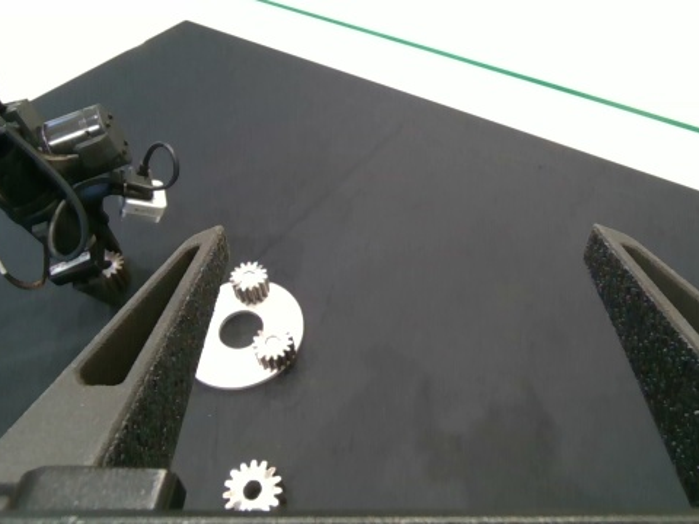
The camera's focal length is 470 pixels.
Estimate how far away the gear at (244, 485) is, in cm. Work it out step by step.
Actual size ≈ 5.0 cm
Opposite edges: (224, 485), (281, 485)
Apparent size = 281 − 224 = 57 px
Distance = focal length × actual size / apparent size = 470 × 5.0 / 57 = 41.2 cm
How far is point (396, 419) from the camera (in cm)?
46.7
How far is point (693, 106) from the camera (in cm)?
76.3
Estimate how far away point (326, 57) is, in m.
0.926
